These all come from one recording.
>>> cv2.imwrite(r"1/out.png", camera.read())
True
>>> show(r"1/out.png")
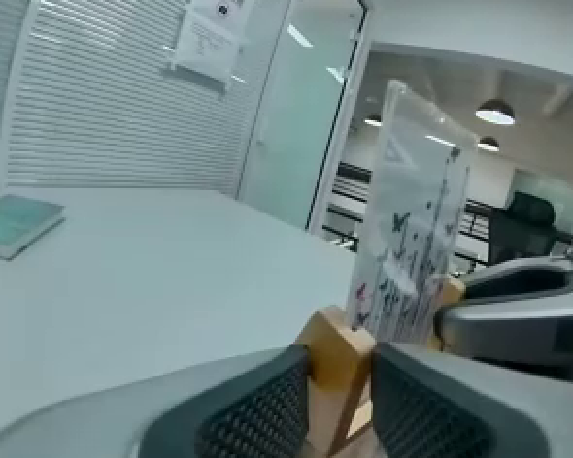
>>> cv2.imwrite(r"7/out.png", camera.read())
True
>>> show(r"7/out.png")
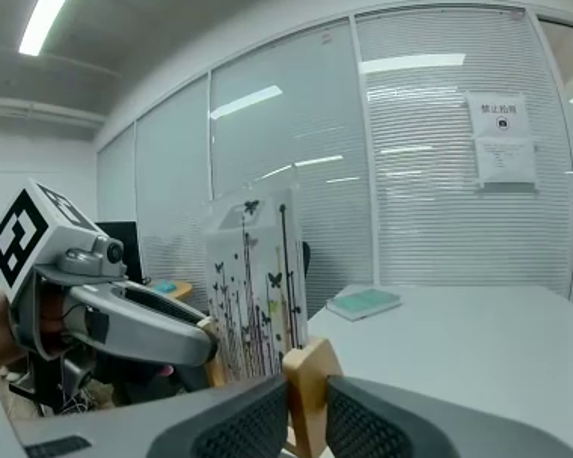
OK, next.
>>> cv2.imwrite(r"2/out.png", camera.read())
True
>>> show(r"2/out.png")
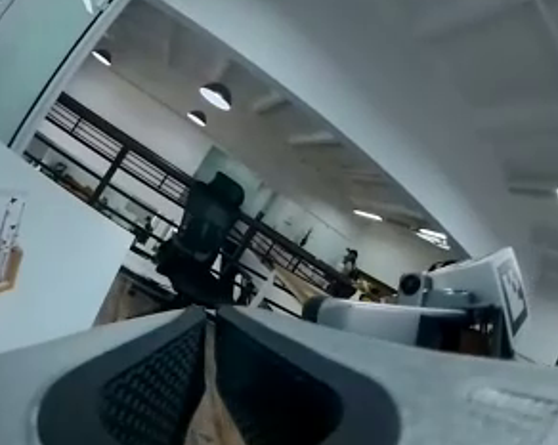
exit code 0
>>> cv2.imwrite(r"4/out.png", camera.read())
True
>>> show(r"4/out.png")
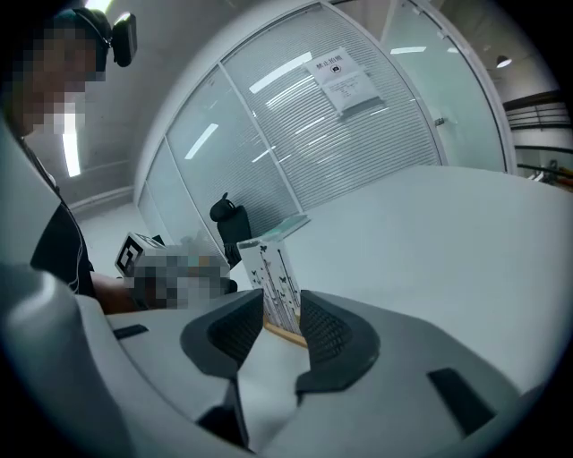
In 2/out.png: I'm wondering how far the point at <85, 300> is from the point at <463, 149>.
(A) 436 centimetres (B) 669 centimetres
A
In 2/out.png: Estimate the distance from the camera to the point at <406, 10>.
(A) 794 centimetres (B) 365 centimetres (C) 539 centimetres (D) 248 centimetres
D
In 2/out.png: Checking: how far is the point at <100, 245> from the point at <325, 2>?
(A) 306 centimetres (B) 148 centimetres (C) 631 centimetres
A
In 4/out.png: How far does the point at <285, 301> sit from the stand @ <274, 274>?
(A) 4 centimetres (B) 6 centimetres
A
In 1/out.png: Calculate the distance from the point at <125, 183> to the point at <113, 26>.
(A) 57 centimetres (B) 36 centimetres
A
